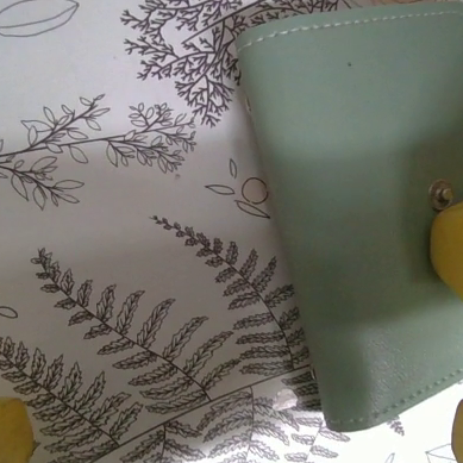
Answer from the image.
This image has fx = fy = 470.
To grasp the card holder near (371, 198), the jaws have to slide right.
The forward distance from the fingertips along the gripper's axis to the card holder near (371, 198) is 1.7 in.
